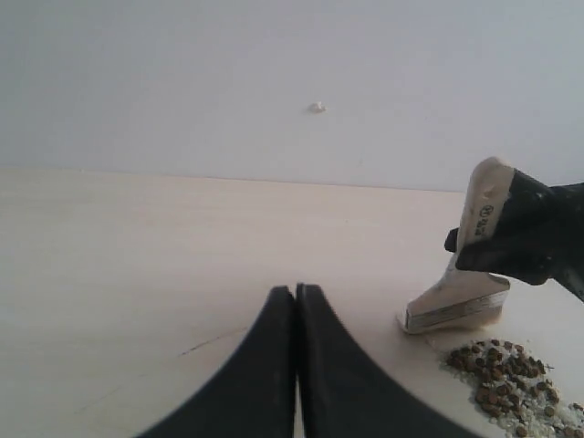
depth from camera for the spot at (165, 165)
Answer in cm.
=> about 70.4 centimetres
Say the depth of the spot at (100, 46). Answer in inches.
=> about 24.1 inches
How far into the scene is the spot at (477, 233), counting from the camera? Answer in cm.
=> about 31.1 centimetres
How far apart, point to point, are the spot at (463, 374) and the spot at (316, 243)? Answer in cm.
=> about 23.4 centimetres
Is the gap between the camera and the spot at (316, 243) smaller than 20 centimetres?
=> nope
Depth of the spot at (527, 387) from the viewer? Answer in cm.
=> about 39.0 centimetres
